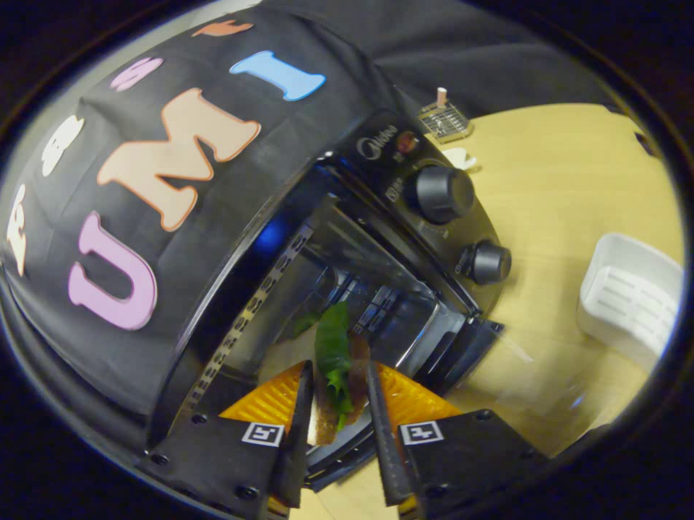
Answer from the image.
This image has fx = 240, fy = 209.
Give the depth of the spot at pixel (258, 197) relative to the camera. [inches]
20.9

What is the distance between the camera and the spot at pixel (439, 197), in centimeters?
9.7

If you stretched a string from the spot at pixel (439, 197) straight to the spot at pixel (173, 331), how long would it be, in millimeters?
681

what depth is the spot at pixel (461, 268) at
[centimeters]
12.8

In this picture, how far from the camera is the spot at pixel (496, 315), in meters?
0.164

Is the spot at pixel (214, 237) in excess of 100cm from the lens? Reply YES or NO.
NO.

